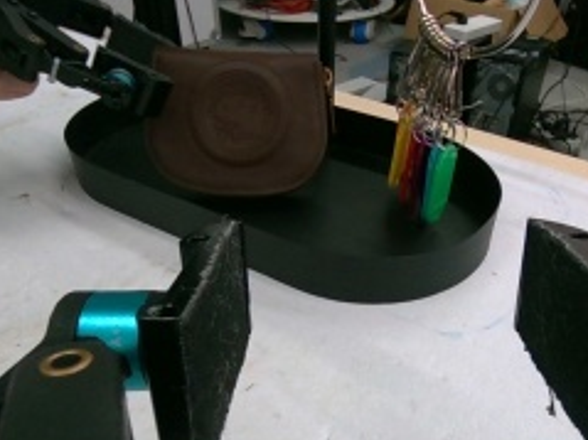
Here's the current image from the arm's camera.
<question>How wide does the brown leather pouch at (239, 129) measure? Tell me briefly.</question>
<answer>I'd put it at 0.10 m.</answer>
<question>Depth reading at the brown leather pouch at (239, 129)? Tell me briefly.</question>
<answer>The depth is 0.31 m.</answer>
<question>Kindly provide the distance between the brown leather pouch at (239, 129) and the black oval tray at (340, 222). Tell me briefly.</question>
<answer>Approximately 0.08 m.</answer>
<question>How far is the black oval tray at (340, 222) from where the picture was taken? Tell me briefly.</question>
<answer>Maybe 0.33 m.</answer>
